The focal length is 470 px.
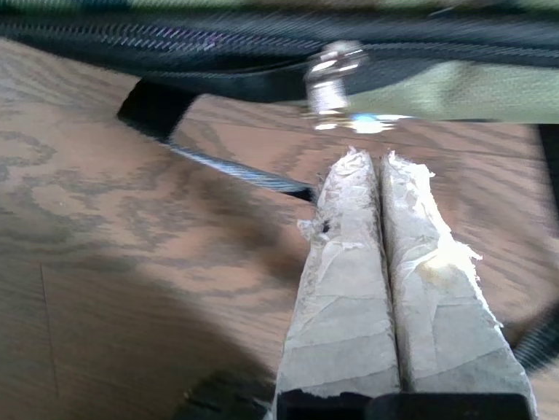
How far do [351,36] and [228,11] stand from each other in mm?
31

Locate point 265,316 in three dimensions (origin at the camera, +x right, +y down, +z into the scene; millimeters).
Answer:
(-9, 75, 342)

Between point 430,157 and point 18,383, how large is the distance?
0.43 metres

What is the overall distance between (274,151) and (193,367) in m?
0.19

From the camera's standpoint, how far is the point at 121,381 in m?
0.42

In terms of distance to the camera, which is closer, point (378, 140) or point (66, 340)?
point (378, 140)

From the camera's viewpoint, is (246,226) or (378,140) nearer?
(378,140)

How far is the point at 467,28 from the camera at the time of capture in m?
0.10

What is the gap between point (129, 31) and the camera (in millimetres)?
129

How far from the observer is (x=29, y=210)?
408 mm

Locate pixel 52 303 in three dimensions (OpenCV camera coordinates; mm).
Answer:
(-190, 79, 426)

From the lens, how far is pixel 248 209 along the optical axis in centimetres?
32.5

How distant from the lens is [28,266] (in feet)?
1.40

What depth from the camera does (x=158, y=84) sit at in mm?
163

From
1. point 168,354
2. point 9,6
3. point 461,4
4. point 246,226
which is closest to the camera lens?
point 461,4

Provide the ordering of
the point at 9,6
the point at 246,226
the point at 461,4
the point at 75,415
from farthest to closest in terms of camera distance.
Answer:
the point at 75,415, the point at 246,226, the point at 9,6, the point at 461,4

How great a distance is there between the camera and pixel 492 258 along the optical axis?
10.47 inches

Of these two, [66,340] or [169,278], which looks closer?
[169,278]

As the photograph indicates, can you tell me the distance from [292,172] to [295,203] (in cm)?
2.0

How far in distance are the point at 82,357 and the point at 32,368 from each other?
0.212 ft

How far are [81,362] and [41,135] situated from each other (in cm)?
19.3

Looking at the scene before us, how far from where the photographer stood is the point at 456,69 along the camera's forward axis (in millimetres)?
114

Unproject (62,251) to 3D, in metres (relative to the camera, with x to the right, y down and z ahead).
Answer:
(-0.174, 0.033, 0.405)
